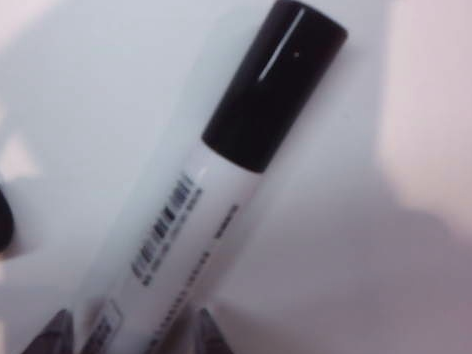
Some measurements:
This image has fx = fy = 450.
- fingertip move to the marker seen at (296,43): right 1.2 inches / up 2.1 inches / forward 0.6 inches
